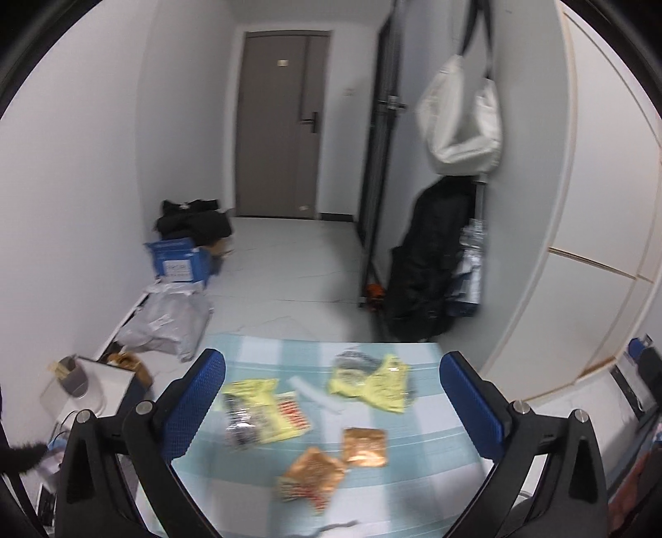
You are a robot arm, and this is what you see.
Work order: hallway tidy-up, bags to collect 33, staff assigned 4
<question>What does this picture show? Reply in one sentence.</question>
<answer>It shows a table with a teal and white checked cover and several crumpled wrappers on it, with a hallway leading to a closed door behind.</answer>
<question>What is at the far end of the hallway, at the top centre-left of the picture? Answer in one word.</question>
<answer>Door</answer>
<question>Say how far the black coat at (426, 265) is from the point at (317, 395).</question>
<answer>38.4 cm.</answer>
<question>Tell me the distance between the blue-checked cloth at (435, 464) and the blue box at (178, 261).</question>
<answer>135.3 cm.</answer>
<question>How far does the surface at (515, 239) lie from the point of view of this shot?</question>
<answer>41.8 cm.</answer>
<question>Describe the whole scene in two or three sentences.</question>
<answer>Two dark gripper jaws with blue pads reach in over a teal and white checked surface scattered with yellow and copper-coloured wrappers. Behind it, a pale-floored hallway leads to a grey-brown door, with a blue box and a plastic bag along the left wall. On the right, a white bag and dark items hang against the wall.</answer>
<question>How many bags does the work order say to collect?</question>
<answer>33 bags</answer>
